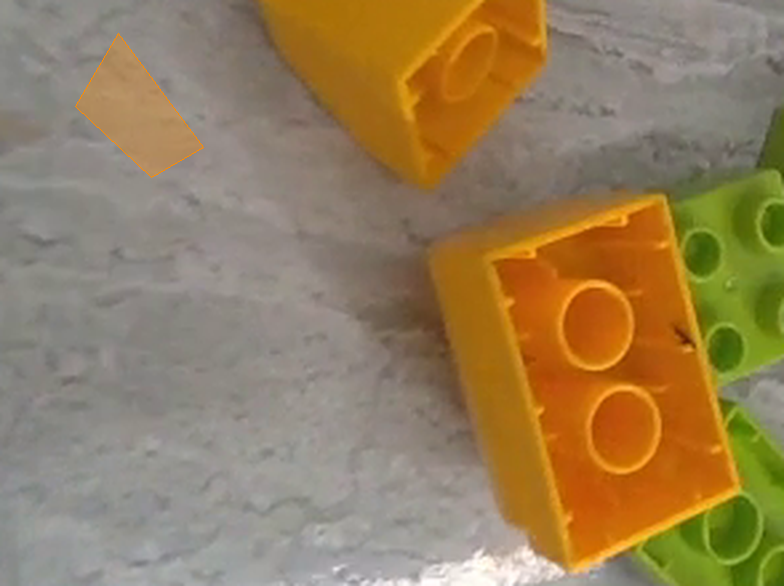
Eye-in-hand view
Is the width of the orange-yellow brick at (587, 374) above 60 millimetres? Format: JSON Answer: {"answer": false}
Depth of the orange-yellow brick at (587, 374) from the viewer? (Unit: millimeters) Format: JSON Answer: {"answer_mm": 158}
